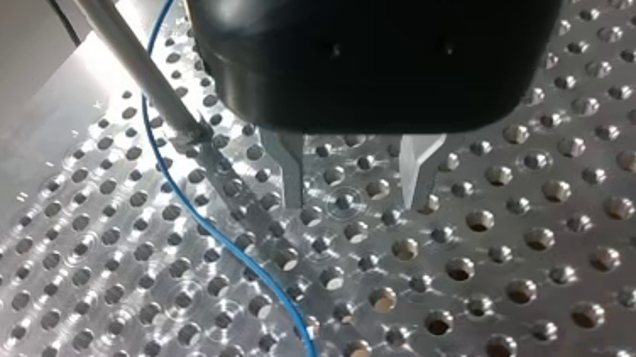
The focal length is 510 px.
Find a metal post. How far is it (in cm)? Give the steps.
Position in the image: (146, 71)
Edge pixels: (116, 55), (138, 39)
Size in the image = √((138 − 116)² + (55 − 39)²) = 27 px
Actual size ≈ 1.0 cm
Depth = focal length × actual size ÷ size in the image = 510 × 1.0 ÷ 27 = 18.9 cm
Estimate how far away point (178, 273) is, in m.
0.20
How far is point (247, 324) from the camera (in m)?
0.19
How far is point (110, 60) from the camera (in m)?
0.29
